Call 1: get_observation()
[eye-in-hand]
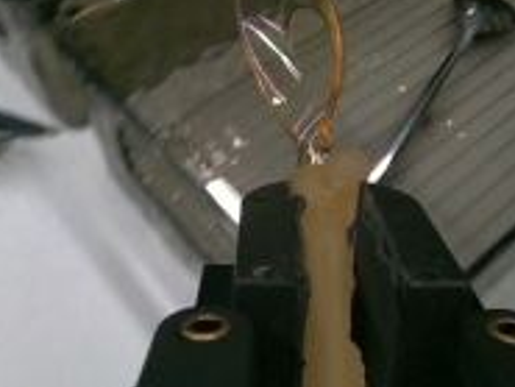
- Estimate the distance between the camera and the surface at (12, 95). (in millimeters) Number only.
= 295
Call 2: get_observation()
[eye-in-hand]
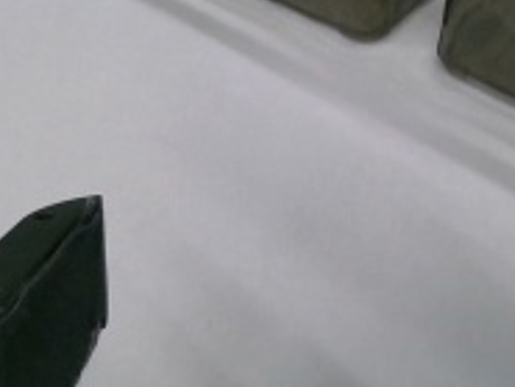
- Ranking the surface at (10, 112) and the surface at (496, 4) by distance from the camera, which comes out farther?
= surface at (10, 112)
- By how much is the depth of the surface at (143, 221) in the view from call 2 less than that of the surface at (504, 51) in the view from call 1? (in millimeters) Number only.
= 131
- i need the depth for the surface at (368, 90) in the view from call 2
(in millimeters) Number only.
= 200
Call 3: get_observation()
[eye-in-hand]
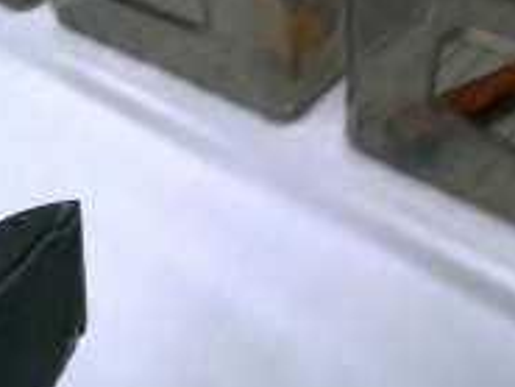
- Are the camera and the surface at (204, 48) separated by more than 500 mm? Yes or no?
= no
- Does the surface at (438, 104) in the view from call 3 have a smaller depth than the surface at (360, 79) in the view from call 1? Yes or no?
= yes
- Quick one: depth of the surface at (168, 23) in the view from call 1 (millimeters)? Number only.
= 260
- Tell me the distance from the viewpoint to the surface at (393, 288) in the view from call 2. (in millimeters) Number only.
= 154
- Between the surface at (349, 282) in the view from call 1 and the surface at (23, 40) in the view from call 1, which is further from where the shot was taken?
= surface at (23, 40) in the view from call 1
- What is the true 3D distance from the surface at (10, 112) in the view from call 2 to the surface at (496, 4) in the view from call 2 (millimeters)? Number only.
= 163
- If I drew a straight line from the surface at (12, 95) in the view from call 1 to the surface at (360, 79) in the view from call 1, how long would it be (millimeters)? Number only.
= 170
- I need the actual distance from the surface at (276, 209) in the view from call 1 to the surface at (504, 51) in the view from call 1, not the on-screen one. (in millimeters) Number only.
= 256
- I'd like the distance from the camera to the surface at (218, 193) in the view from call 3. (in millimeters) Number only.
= 213
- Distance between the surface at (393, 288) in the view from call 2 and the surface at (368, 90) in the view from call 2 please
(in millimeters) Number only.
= 74
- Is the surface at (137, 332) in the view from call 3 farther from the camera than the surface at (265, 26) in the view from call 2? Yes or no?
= no
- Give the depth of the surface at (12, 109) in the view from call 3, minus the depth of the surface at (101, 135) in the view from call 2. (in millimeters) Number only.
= 59
